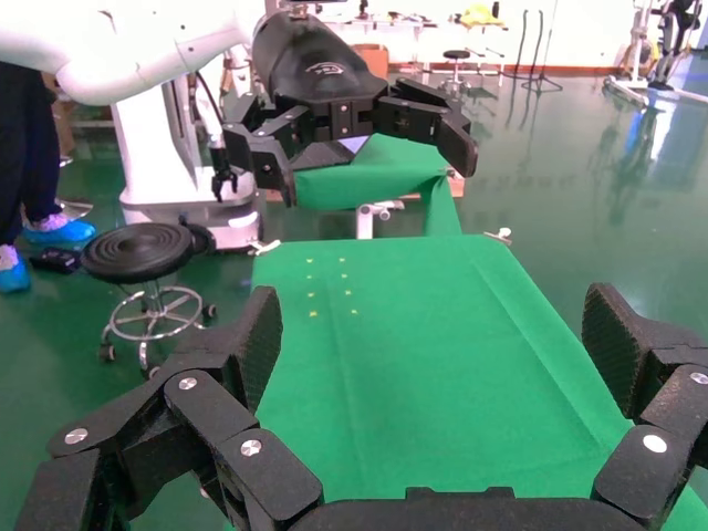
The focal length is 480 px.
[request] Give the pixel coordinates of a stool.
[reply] (x=141, y=252)
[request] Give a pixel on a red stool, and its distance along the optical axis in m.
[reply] red stool not visible
